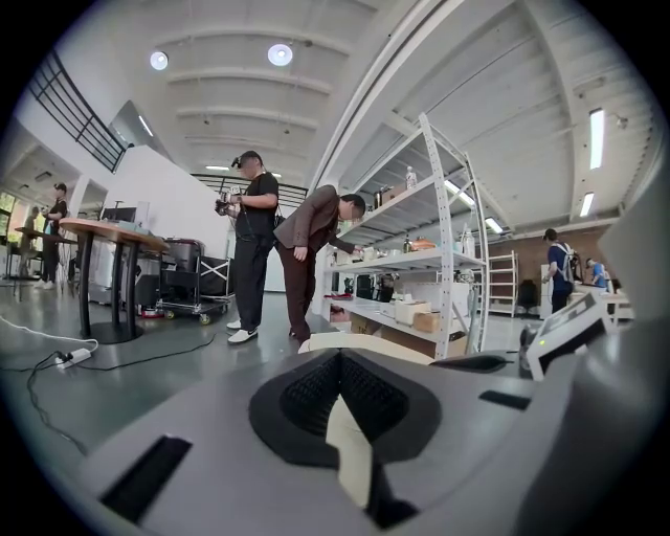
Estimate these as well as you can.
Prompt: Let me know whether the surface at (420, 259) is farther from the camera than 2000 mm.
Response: No

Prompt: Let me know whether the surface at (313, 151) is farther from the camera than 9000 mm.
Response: No

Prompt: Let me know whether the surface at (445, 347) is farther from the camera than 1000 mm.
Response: No

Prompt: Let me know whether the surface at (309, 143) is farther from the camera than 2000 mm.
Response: Yes

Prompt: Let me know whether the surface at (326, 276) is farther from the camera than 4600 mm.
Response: No

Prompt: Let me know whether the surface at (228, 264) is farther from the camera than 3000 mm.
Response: No

